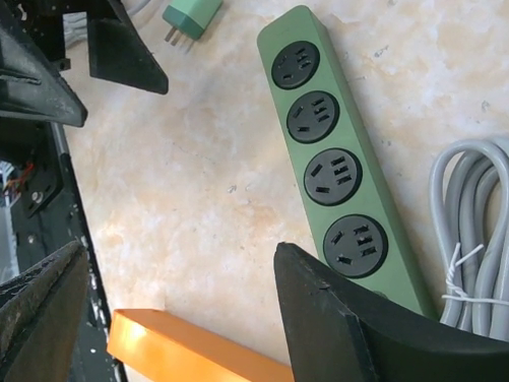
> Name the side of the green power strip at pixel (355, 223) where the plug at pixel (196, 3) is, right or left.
left
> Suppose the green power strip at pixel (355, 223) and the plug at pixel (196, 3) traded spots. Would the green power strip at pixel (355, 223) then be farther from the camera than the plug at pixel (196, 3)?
yes
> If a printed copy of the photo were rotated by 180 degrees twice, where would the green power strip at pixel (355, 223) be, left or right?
right
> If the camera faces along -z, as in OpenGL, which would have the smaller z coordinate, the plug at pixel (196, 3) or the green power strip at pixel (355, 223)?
the plug
